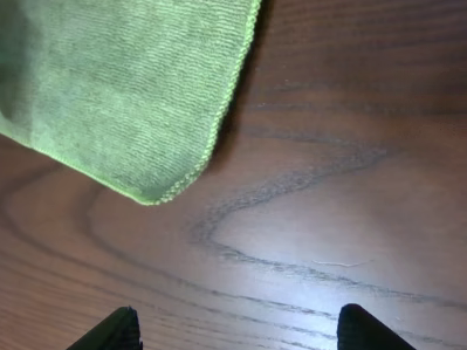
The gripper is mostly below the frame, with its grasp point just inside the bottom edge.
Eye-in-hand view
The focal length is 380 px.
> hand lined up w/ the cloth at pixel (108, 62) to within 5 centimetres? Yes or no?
No
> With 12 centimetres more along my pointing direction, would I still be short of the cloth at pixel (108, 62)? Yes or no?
Yes
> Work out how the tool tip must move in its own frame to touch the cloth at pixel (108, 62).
7.2 centimetres to the left, 5.2 centimetres up and 15.5 centimetres forward
